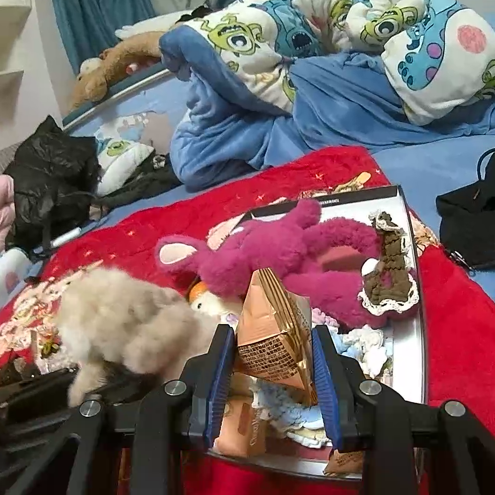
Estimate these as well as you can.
Question: Towing the gold snack packet at <273, 335> and the pink plush away from the lens together, is the gold snack packet at <273, 335> the trailing one?
[1] no
[2] yes
Answer: [2] yes

Question: Zoomed in at the top of this image and scrolling down, which of the pink plush or the gold snack packet at <273, 335> comes into view first?
[1] the pink plush
[2] the gold snack packet
Answer: [1] the pink plush

Question: If the gold snack packet at <273, 335> gets picked up only if it is not farther from the camera than the pink plush, does the gold snack packet at <273, 335> get picked up?
[1] no
[2] yes
Answer: [2] yes

